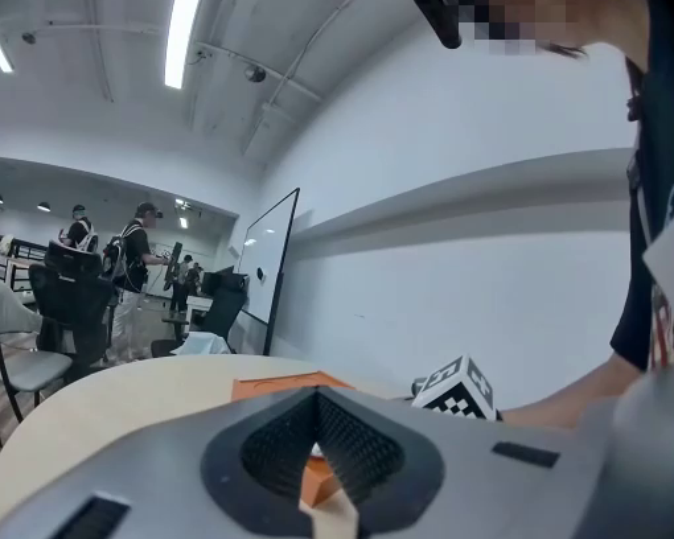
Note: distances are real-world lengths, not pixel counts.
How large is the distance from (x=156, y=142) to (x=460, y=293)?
3.777 m

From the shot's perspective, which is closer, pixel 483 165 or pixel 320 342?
pixel 483 165

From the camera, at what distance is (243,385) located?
319 mm

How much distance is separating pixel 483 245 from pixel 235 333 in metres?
2.981

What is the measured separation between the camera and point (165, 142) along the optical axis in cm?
205.3

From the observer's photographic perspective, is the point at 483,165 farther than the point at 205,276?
No

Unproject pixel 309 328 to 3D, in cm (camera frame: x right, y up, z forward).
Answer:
(-17.6, -39.0, 127.2)

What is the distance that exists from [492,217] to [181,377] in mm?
1093

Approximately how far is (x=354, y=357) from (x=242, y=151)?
11.136 ft

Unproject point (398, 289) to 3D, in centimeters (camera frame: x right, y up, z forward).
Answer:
(26.7, -8.6, 85.3)

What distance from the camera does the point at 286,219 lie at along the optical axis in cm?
126.5

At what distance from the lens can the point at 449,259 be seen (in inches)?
28.02

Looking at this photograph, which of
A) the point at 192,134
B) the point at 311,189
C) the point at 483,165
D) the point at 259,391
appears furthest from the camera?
the point at 192,134

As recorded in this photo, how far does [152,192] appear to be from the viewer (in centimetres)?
210.4

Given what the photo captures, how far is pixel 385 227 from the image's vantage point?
1005 millimetres

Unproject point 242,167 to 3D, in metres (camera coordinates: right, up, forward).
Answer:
(-1.453, 1.669, 2.824)

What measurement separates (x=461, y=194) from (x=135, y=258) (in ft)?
7.763

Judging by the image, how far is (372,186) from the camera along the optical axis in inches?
35.87

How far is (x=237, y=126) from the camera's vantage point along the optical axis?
2378 mm

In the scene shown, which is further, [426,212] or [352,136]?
[352,136]

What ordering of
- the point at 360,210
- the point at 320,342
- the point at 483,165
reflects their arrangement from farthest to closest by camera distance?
the point at 320,342
the point at 360,210
the point at 483,165

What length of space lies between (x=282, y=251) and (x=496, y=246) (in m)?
1.042

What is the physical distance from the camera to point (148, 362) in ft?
1.246
